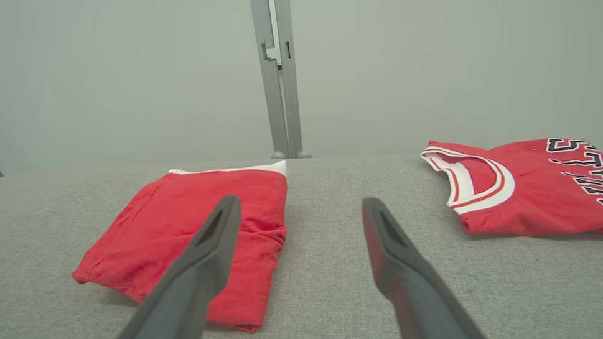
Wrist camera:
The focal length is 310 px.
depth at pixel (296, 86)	72.8 centimetres
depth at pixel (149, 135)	83.0 centimetres
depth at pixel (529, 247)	28.0 centimetres
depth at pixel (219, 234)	8.9 centimetres
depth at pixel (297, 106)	75.1 centimetres
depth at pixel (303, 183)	40.7 centimetres
